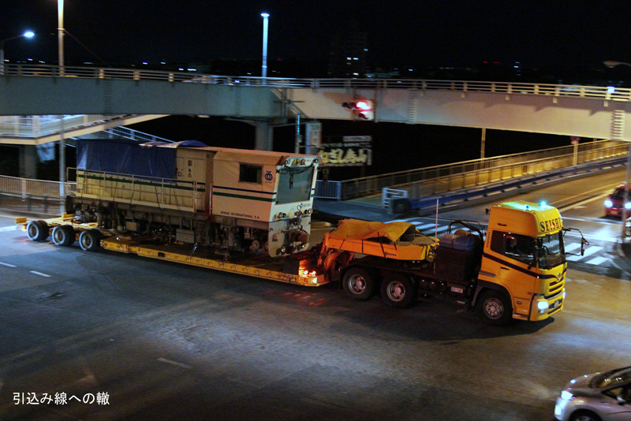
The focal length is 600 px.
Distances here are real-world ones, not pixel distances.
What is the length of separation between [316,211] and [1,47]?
16.5m

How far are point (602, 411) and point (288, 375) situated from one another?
5.40 m

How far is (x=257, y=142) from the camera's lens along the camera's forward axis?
39.2m

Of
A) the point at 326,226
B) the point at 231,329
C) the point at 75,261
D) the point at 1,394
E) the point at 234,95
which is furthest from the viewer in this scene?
the point at 234,95

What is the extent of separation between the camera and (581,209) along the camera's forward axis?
106 feet

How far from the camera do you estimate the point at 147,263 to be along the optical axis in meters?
20.0

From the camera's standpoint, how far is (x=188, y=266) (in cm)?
1977

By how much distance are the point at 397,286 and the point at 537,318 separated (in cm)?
358

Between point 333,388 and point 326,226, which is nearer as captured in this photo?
point 333,388

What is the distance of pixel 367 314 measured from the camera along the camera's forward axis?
15328mm

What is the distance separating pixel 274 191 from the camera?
18094 millimetres

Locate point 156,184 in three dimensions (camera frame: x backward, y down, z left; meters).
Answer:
(-20.64, -0.89, 5.49)

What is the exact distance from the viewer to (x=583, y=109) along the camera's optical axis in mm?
27328

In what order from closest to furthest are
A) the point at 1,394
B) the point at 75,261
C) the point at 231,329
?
1. the point at 1,394
2. the point at 231,329
3. the point at 75,261

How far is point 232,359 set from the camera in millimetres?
12047

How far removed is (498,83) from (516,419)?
23922 mm

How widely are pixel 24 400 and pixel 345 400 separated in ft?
17.8

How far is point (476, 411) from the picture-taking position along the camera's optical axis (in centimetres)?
1016

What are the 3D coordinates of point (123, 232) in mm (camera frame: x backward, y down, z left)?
(-22250, 807, 7148)

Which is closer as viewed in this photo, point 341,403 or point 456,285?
point 341,403

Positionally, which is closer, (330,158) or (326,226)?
(326,226)

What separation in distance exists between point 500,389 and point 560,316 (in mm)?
5729

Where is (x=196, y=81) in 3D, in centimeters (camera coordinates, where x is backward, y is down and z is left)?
(-3422, -738, 679)
